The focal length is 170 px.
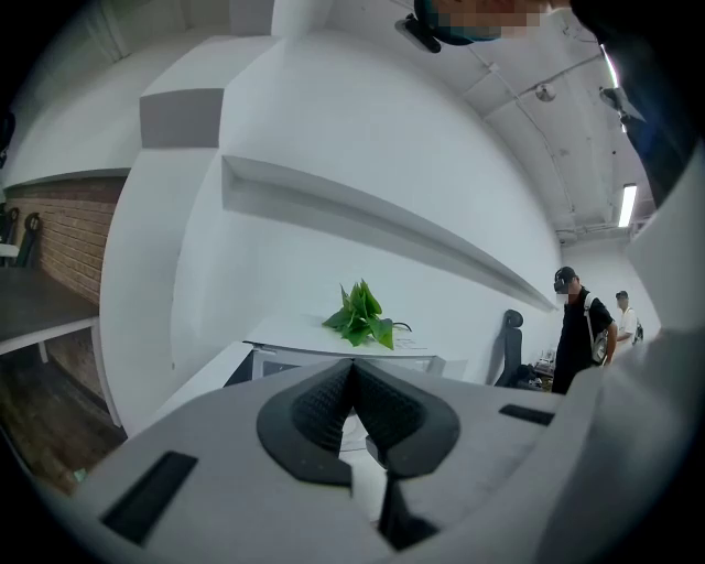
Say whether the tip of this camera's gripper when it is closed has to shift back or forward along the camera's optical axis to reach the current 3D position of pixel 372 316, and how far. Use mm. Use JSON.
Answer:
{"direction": "forward", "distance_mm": 234}

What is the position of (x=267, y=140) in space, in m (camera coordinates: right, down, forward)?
(-0.301, -0.491, 0.444)

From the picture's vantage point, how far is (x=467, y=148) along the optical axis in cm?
81.3

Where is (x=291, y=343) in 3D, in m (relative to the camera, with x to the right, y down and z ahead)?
(-0.096, 0.099, 0.241)

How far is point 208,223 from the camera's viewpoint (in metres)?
0.467

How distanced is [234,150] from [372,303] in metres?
0.670

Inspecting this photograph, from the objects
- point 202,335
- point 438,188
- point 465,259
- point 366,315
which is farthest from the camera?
point 465,259

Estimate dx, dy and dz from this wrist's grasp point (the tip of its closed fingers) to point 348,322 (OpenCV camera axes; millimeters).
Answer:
(-17, 36, 232)

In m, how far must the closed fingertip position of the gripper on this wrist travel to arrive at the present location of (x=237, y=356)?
0.154

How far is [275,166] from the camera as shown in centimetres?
47.5

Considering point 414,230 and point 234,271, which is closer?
point 234,271

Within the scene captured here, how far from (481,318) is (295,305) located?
1.287 meters

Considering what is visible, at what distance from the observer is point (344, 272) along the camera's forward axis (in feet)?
2.311

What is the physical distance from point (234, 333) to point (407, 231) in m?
0.910

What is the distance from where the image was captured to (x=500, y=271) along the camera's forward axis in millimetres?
1052

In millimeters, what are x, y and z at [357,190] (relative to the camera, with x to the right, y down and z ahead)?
(17, -327, 562)

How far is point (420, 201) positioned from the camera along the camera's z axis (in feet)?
2.119

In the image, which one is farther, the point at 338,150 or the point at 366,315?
the point at 338,150

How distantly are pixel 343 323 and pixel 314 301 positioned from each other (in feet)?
1.109

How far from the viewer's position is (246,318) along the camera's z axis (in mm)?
578

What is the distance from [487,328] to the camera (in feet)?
3.583

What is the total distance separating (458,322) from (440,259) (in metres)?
0.443

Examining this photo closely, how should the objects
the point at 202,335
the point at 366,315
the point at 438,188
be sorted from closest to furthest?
the point at 366,315 → the point at 202,335 → the point at 438,188

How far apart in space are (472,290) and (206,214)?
1.459m

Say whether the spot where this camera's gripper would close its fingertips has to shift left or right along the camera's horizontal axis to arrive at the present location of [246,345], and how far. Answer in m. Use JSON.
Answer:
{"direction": "left", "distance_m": 0.152}

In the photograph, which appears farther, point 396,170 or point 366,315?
point 396,170

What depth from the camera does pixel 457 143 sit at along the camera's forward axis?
77.5 centimetres
